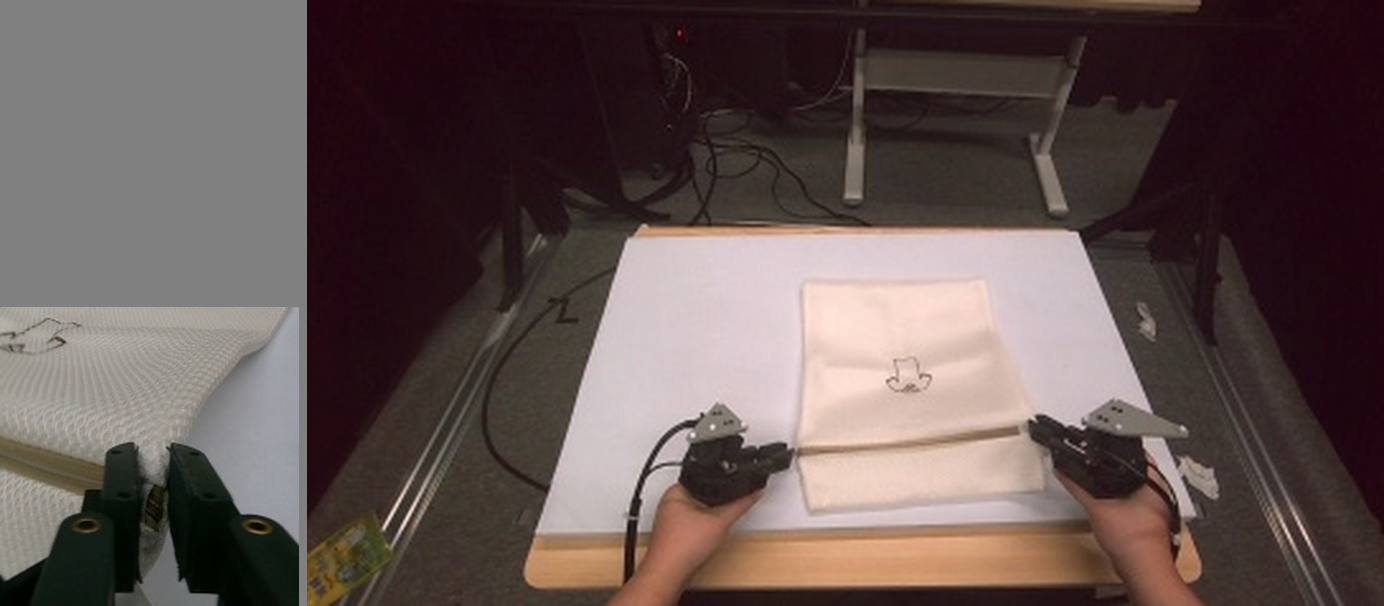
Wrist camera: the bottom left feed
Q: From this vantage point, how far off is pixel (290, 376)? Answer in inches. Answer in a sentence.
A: Pixel (290, 376) is at a depth of 9.1 inches.
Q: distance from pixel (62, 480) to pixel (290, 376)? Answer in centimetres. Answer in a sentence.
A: Taking depth into account, pixel (62, 480) and pixel (290, 376) are 17.3 centimetres apart.
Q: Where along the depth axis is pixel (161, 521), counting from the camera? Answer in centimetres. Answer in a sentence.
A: Pixel (161, 521) sits 10.0 centimetres from the camera.
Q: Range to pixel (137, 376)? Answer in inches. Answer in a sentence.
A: The camera is separated from pixel (137, 376) by 7.0 inches.
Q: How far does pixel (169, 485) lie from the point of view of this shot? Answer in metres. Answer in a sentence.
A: From where the picture was taken, pixel (169, 485) is about 0.098 metres away.
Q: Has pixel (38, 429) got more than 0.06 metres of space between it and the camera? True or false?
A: true
